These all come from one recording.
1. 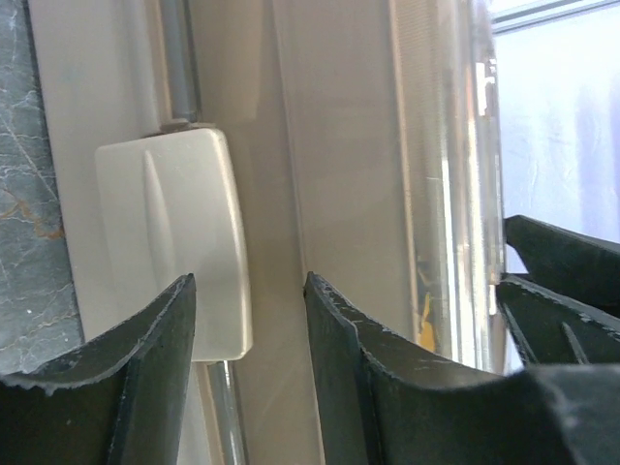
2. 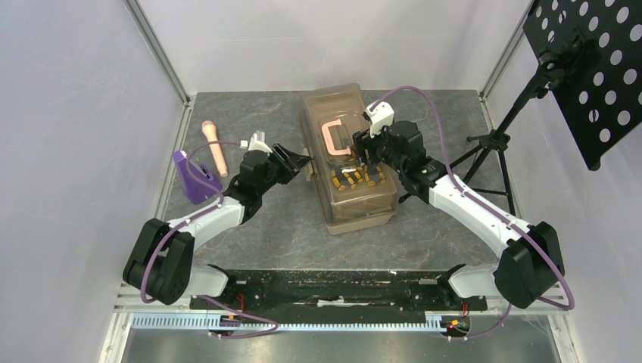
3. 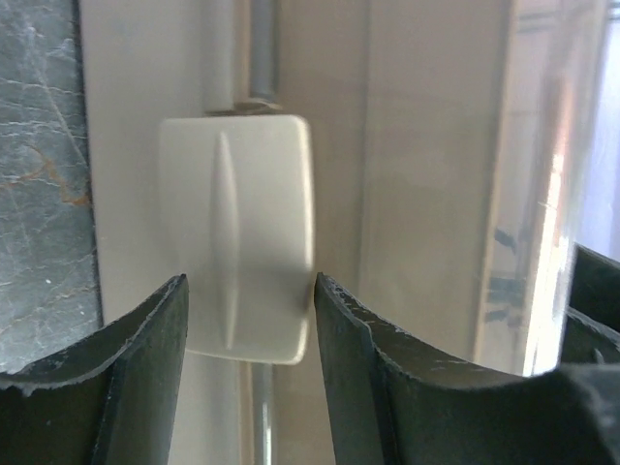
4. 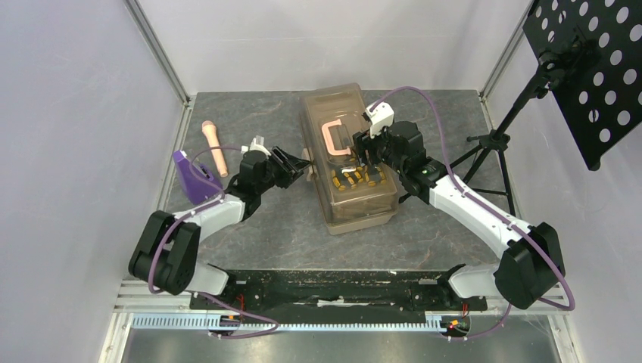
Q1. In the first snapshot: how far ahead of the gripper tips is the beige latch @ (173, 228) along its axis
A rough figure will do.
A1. 24 millimetres.

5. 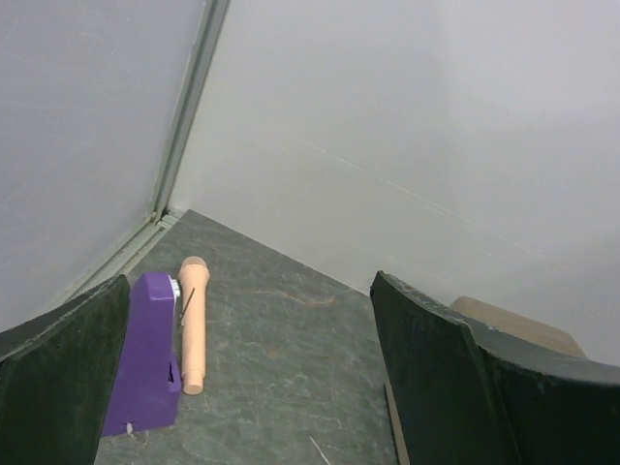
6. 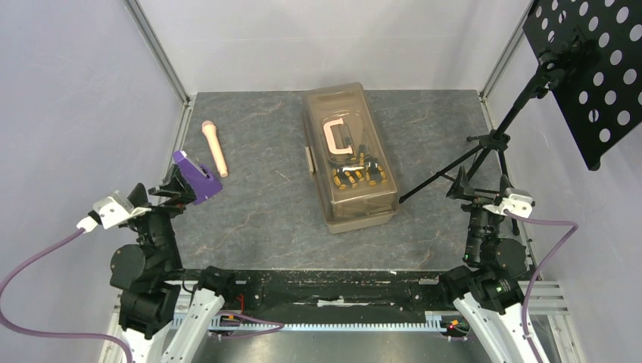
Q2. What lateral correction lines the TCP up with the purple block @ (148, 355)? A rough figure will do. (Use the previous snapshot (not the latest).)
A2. Something like 107 millimetres to the left.

